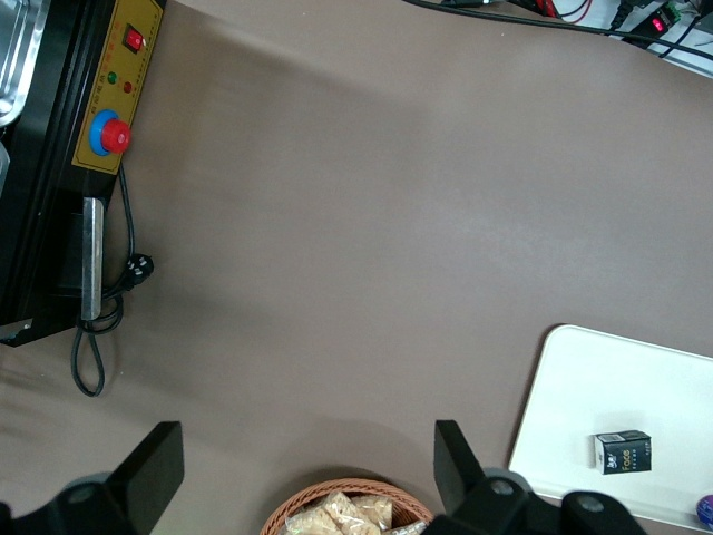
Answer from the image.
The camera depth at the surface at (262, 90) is 22.7 inches.
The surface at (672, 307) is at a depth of 24.7 inches.
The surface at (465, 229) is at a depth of 23.7 inches.
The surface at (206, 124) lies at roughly 22.6 inches from the camera.
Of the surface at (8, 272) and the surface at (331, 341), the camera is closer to the surface at (8, 272).
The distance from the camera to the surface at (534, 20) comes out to 22.8 inches.
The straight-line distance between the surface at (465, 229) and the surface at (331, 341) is 9.6 inches.
